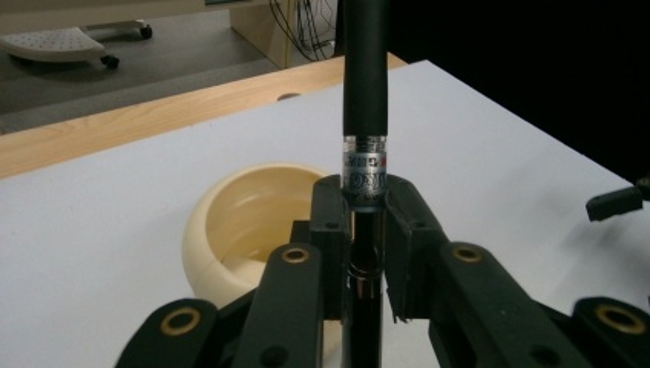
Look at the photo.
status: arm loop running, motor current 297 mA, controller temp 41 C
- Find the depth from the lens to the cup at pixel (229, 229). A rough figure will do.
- Approximately 19cm
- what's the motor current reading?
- 297 mA
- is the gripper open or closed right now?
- it's closed around a dark, pen-like object.
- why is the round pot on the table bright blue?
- it isn't blue, the pot is a cream colour.
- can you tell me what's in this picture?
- a black gripper is holding a dark pen-like object upright over a white surface, with a round cream-coloured pot behind it and an office floor in the background.
